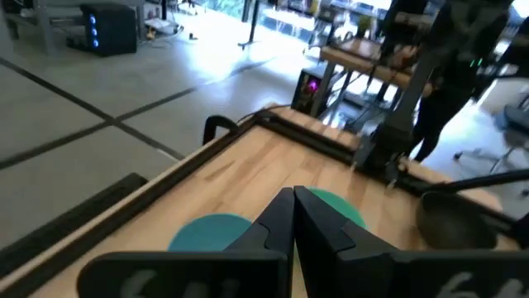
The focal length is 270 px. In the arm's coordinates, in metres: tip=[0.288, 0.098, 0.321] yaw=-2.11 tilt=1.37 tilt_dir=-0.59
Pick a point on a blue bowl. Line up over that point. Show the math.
Blue bowl: at (210, 232)
Spot straight below the gripper: below the image
Gap right in the image ≈ -0.040 m
Gap up in the image ≈ 0.206 m
Image right, in the arm's axes = (cos(yaw), sin(yaw)) = (cos(-2.11), sin(-2.11)) = (-0.513, -0.858)
Image up, in the arm's axes = (-sin(yaw), cos(yaw)) = (0.858, -0.513)
Move = gap right × image right + gap up × image up = -0.040 × (-0.513, -0.858) + 0.206 × (0.858, -0.513) = (0.197, -0.071) m
Goal = tip + move = (0.288, 0.098) + (0.197, -0.071) = (0.485, 0.027) m
Distance to move = √(0.197² + (-0.071)²) = 0.209 m
Lined up to begin with (within 0.02 m)? 0.209 ≥ 0.02, so no
